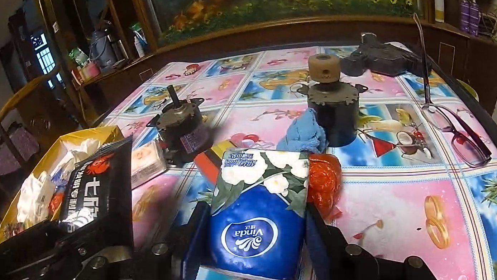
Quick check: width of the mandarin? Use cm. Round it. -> Not visible.
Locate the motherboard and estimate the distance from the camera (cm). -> Not found.
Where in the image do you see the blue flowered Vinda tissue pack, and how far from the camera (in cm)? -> (258, 199), 11 cm
